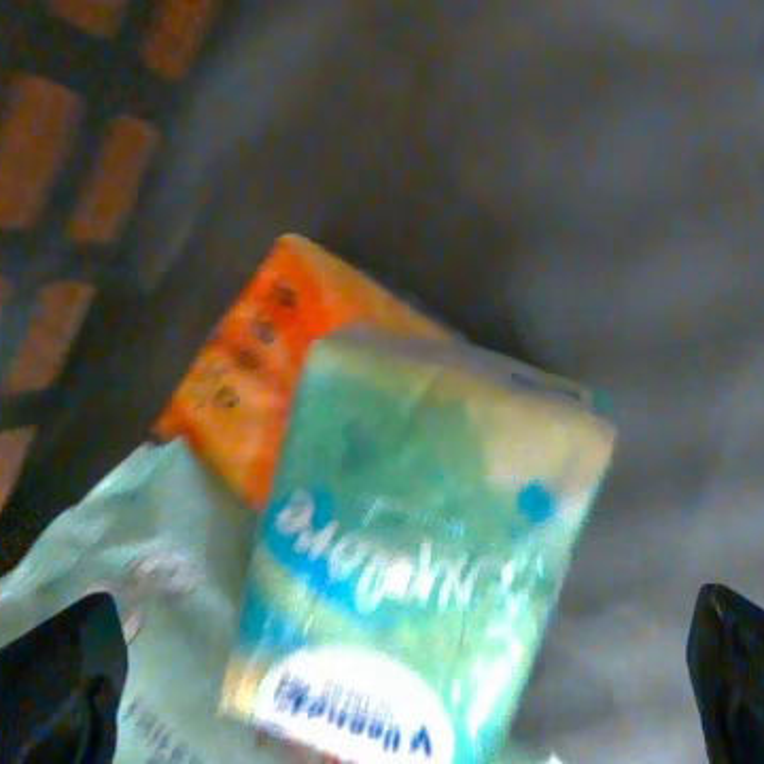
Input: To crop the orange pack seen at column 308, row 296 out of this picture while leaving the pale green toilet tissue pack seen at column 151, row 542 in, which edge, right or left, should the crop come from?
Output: right
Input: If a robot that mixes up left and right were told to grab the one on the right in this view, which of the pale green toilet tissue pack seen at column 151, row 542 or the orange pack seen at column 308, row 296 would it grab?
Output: the pale green toilet tissue pack
